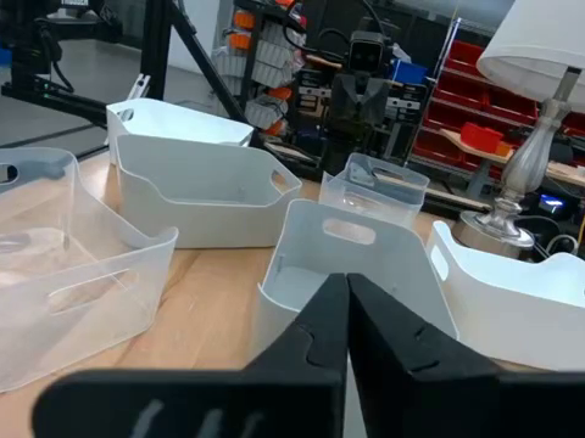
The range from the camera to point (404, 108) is 0.556 meters.
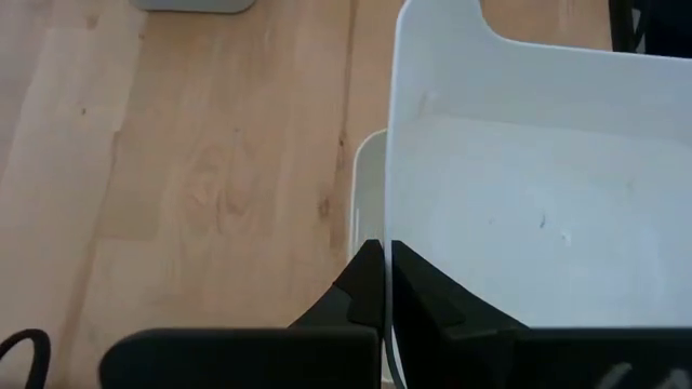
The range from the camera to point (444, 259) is 0.154 meters.
